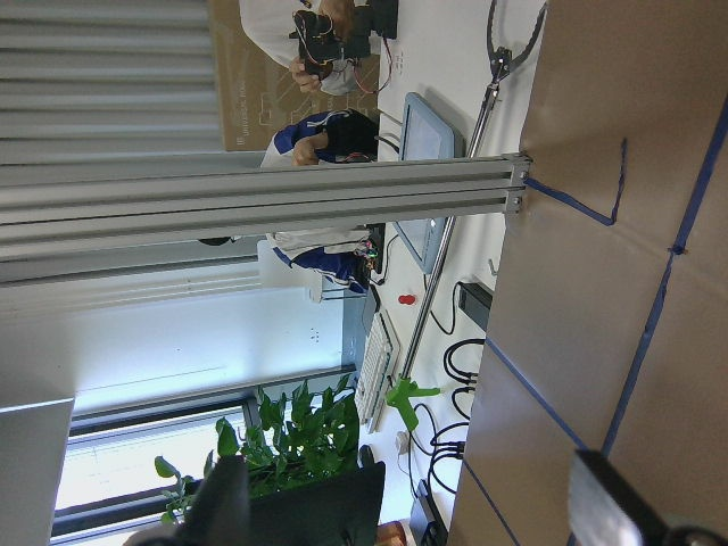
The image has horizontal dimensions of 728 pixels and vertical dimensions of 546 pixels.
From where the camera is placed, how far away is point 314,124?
1.55 metres

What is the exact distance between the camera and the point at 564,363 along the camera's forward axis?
59.7 centimetres

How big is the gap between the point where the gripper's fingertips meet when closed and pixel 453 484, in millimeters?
914

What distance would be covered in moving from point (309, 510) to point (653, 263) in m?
0.84

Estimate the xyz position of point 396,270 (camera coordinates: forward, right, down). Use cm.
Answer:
(125.3, 7.1, -0.7)

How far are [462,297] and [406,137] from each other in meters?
0.35

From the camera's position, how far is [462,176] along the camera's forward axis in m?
0.59

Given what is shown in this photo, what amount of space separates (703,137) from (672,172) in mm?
38

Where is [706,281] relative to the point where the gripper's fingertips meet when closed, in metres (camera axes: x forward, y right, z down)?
(0.259, 0.259, -0.051)

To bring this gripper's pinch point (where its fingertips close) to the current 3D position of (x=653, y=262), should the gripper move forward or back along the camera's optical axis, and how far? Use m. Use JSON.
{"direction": "forward", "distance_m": 0.307}

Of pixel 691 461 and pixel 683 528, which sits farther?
pixel 691 461

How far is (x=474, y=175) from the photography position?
59.1 cm

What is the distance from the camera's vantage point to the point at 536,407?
660 millimetres

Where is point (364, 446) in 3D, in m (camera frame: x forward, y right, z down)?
(1.679, -0.006, 0.550)

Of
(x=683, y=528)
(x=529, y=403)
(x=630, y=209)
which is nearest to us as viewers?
(x=683, y=528)

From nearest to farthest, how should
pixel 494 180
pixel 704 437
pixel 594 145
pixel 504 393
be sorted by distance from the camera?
pixel 704 437 < pixel 594 145 < pixel 494 180 < pixel 504 393

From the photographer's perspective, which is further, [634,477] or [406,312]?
[406,312]

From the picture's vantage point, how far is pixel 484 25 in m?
0.80

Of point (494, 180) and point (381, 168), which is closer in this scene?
point (381, 168)

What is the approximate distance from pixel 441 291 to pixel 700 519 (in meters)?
0.62

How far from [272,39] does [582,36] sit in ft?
3.72

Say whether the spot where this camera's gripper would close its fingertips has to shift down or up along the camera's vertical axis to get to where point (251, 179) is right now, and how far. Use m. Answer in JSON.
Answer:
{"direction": "up", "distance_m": 0.148}

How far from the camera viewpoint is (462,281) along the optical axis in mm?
955

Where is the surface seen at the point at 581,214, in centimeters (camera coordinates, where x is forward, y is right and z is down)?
(54.3, 22.1, -6.0)

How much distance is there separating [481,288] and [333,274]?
0.94 meters

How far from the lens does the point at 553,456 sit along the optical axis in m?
0.64

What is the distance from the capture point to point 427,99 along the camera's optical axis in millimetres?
1008
